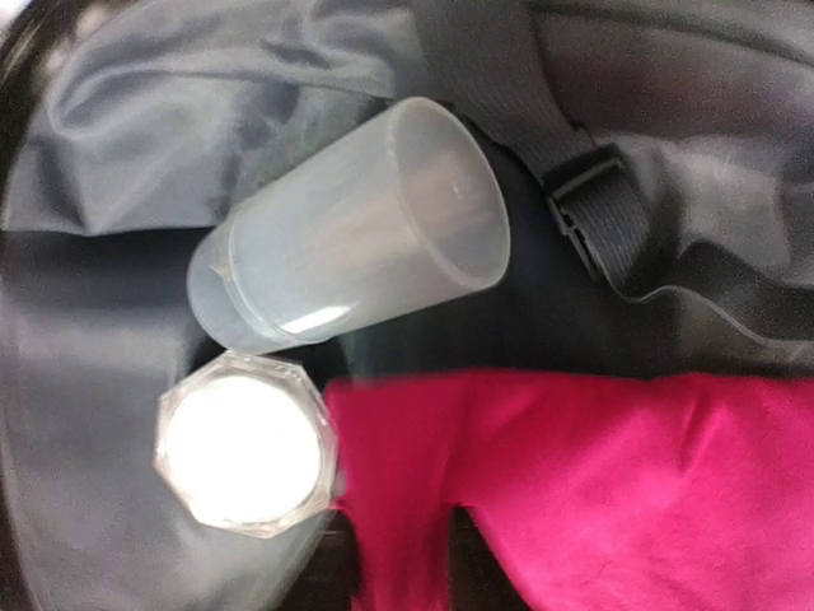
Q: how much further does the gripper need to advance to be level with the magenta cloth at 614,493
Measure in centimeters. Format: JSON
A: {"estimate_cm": 1.3}
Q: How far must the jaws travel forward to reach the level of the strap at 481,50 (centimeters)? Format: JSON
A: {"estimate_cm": 2.9}
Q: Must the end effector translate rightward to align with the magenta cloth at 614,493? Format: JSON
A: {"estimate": true}
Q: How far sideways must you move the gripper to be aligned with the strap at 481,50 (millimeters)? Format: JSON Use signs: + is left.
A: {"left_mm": -16}
